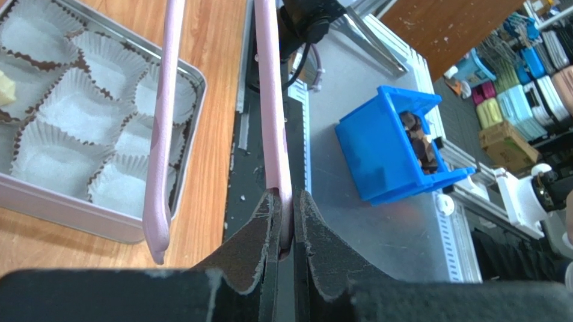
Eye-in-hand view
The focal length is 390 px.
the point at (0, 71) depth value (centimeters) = 30.6
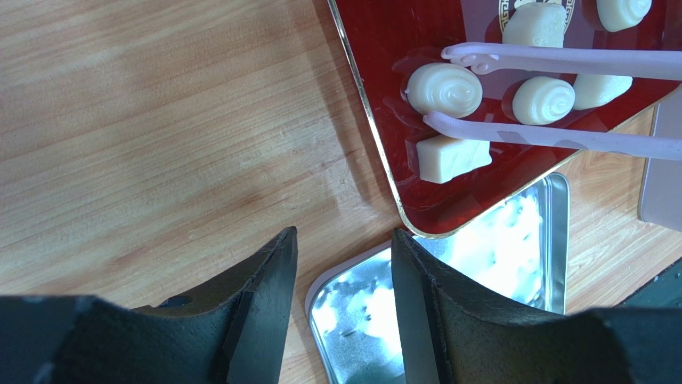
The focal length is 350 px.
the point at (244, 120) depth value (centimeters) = 14.1
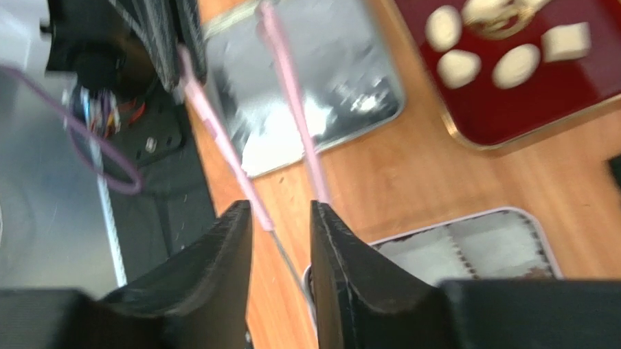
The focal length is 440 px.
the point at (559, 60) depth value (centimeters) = 38.9
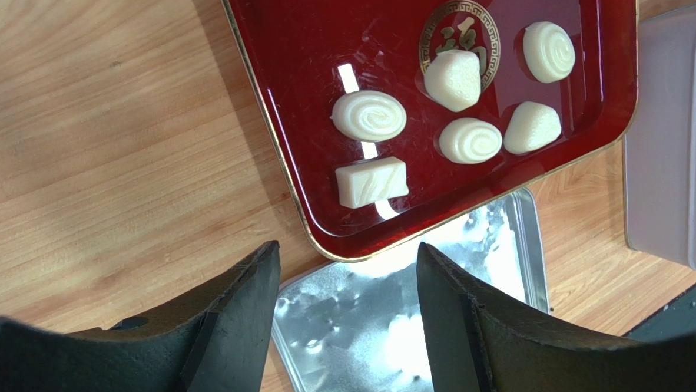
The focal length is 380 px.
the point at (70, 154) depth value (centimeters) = 16.3
